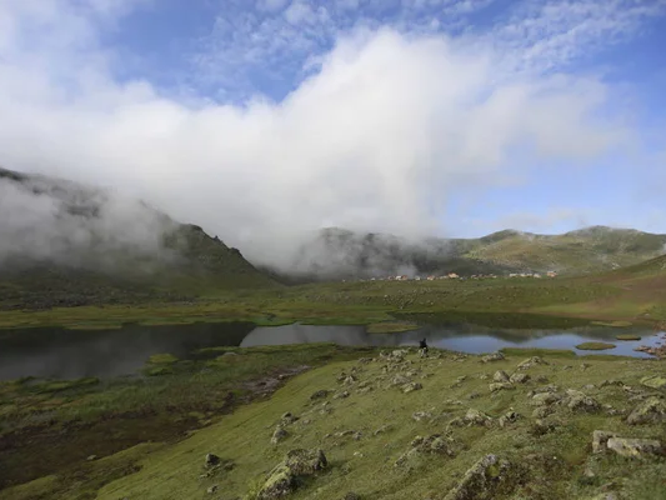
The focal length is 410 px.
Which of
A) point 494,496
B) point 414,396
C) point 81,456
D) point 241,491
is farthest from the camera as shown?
point 81,456

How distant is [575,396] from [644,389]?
4.26m

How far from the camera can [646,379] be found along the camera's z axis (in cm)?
2666

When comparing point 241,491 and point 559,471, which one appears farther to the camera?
point 241,491

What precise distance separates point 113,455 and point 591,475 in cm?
5307

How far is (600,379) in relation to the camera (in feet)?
102

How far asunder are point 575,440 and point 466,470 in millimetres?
5269

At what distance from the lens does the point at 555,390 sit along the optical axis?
95.2ft

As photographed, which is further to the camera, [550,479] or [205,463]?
[205,463]

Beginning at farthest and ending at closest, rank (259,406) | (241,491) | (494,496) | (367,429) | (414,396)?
(259,406) > (414,396) > (367,429) > (241,491) > (494,496)

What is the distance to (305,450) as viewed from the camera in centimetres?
3201

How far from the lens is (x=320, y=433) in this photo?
36802mm

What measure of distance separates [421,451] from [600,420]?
922 centimetres

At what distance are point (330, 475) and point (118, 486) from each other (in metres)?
26.5

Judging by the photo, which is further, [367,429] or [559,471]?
[367,429]

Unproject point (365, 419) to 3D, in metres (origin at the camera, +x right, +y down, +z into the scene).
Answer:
(2.87, 15.32, 36.81)

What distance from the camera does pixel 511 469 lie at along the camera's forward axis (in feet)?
57.5

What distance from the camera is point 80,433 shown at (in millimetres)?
59106

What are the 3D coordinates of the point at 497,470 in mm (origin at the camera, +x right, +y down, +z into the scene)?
(6930, 9358, 17505)

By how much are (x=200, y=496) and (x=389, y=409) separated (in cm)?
1743

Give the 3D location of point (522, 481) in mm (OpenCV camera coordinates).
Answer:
(7607, 9369, 16719)

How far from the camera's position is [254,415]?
5762 centimetres

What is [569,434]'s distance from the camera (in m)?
20.1
